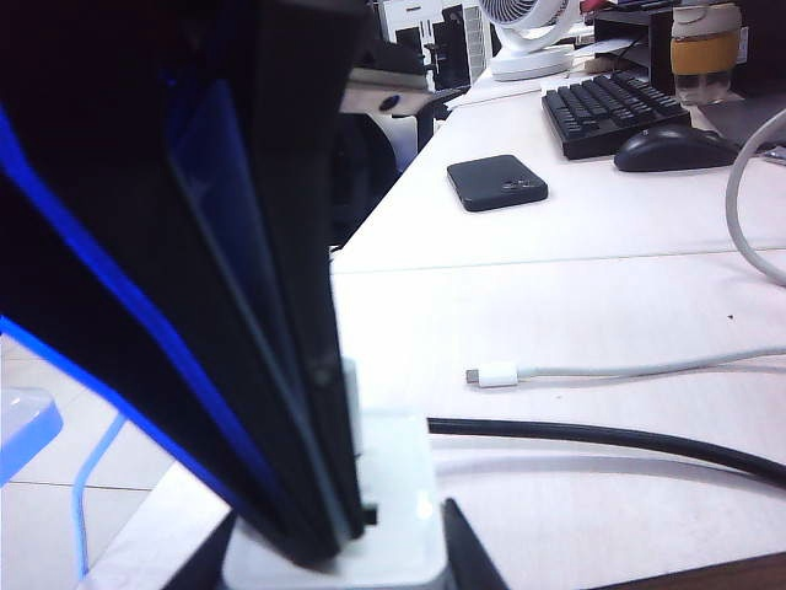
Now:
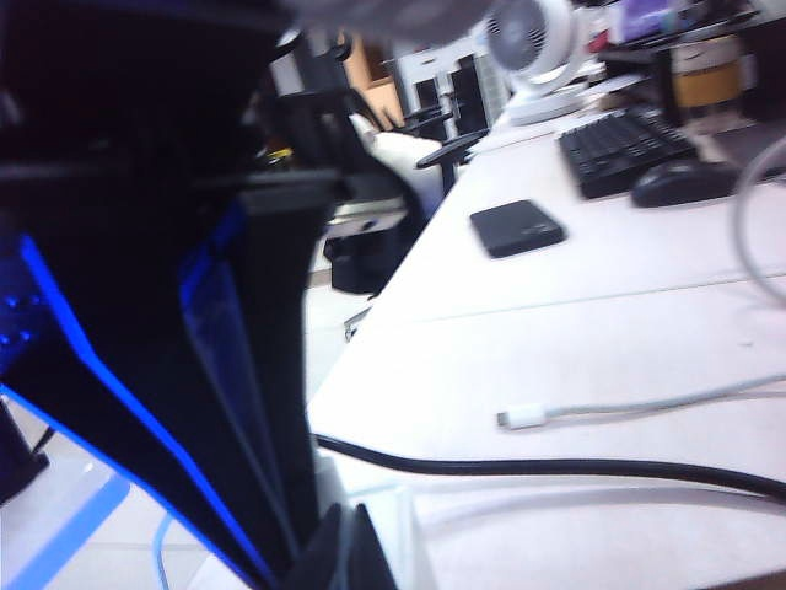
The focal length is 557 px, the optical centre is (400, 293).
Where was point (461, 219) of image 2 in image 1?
[437, 171]
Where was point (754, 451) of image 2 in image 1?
[735, 426]
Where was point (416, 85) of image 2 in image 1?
[398, 33]
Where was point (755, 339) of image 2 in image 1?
[739, 312]
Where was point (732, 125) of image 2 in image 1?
[720, 98]
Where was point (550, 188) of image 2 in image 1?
[533, 146]
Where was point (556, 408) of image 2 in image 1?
[530, 369]
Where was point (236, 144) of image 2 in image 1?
moved
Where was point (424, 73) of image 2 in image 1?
[407, 20]
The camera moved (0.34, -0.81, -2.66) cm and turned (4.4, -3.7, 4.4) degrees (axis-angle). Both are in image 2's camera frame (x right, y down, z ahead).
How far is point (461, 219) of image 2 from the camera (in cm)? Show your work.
Match in image 1: (437, 171)
Lens distortion: small
With the camera's turn undone = (437, 171) rotated by (-4.4, 3.7, -4.4) degrees = (465, 211)
Shift in y = 211 - 219 = -8 px, too small to triangulate
Estimated depth: about 74.6 cm
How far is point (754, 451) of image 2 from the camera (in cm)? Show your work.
Match in image 1: (735, 426)
Lens distortion: small
With the camera's turn undone = (735, 426) rotated by (-4.4, 3.7, -4.4) degrees = (805, 450)
Shift in x = 805 - 754 = 51 px
Pixels from centre = 805 - 400 = 405 px
Depth = (focal length * move right - pixels from centre * move ahead) / shift = (557 * 0.34 - 405 * (-2.66)) / 51 = (189.38 - (-1077.3)) / 51 = 1266.68 / 51 = 24.8 cm
